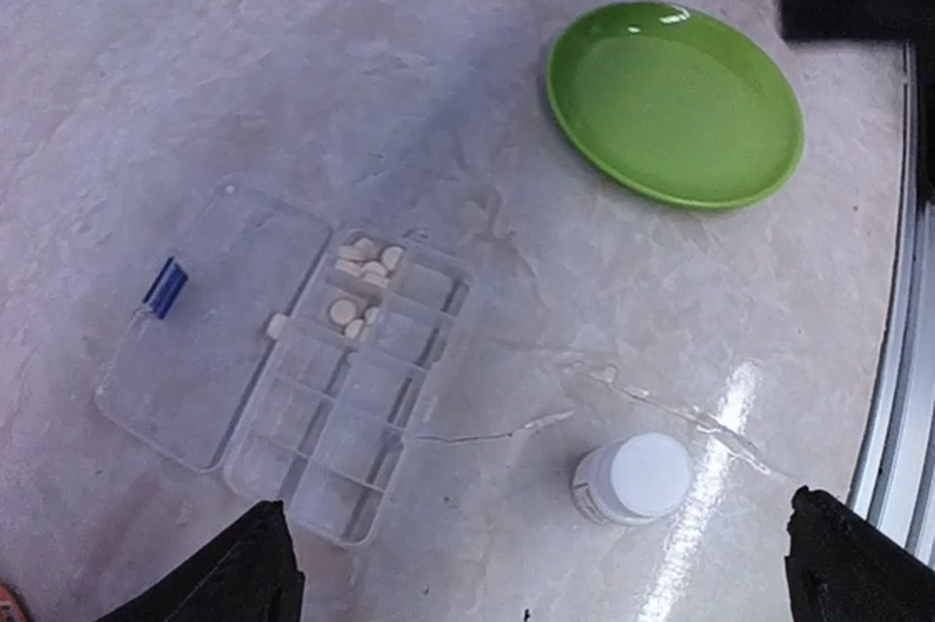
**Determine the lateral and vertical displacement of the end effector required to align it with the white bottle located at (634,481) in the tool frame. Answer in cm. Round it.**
The alignment correction needed for the white bottle located at (634,481) in the gripper's own frame is 3 cm right and 6 cm down.

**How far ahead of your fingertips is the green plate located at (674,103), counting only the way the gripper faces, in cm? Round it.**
It's 26 cm.

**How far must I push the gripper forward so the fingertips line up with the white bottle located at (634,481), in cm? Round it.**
The white bottle located at (634,481) is 6 cm ahead.

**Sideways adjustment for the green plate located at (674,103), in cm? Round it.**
Around 8 cm right.

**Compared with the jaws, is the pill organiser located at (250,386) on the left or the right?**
I'm going with left.

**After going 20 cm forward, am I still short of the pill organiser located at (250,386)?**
No.

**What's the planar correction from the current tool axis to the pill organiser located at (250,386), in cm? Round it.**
Aligning the claw with the pill organiser located at (250,386) in the end effector's frame takes 12 cm left and 7 cm down.

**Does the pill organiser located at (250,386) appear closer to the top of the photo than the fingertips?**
Yes.

